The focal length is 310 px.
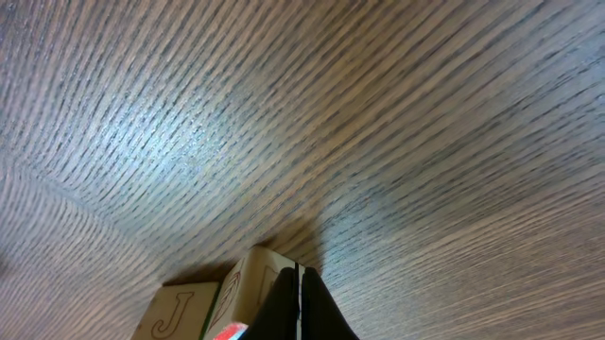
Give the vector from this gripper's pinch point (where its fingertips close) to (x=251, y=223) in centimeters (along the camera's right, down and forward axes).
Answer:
(-1.6, -1.6, 1.3)

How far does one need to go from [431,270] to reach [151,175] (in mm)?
104

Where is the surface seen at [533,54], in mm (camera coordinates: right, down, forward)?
(53, -26, 69)

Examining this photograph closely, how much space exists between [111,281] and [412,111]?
14.3 cm

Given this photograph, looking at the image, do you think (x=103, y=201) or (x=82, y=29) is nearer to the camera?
(x=82, y=29)

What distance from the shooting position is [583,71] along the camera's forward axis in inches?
2.75

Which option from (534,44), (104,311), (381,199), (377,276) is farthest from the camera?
(104,311)

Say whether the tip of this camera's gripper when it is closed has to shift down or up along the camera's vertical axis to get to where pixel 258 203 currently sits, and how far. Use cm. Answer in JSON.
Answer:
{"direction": "up", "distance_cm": 2.3}

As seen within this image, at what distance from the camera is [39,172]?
0.104 m

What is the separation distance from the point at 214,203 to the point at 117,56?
0.169 feet

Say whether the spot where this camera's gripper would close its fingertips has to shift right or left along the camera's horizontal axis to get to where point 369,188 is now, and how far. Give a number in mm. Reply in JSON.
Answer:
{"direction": "right", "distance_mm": 22}

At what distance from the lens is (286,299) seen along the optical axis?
71 millimetres

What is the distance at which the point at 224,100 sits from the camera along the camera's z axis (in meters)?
0.083

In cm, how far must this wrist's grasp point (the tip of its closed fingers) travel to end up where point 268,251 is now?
2.2

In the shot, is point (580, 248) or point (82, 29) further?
point (580, 248)

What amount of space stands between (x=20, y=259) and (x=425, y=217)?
6.66 inches

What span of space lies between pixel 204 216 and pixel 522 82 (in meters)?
0.101

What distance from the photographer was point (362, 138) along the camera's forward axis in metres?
0.085

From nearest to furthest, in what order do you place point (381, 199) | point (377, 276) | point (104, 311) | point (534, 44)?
point (534, 44)
point (381, 199)
point (377, 276)
point (104, 311)

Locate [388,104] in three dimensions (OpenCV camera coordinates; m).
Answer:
(0.023, -0.017, 0.079)

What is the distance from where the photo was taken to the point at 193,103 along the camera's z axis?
8.4 cm

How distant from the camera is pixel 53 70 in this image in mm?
83

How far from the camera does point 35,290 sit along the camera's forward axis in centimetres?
14.7

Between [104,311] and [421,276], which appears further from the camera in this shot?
[104,311]

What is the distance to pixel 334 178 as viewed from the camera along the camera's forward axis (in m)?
0.093

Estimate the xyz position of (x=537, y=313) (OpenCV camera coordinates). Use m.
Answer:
(0.094, 0.057, 0.119)
